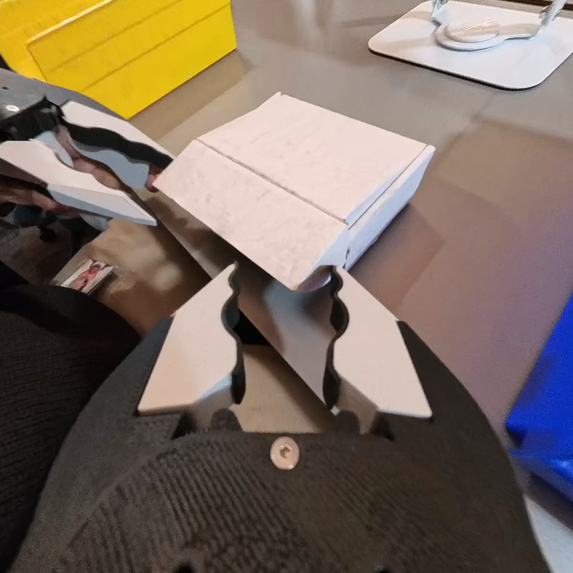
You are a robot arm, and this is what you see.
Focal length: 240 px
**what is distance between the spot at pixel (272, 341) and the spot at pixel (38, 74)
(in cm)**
approximately 55.5 centimetres

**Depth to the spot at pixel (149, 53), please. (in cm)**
approximately 32.2 centimetres

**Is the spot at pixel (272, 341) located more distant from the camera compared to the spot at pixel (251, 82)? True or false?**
false

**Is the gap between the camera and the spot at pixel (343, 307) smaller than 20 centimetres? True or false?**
true

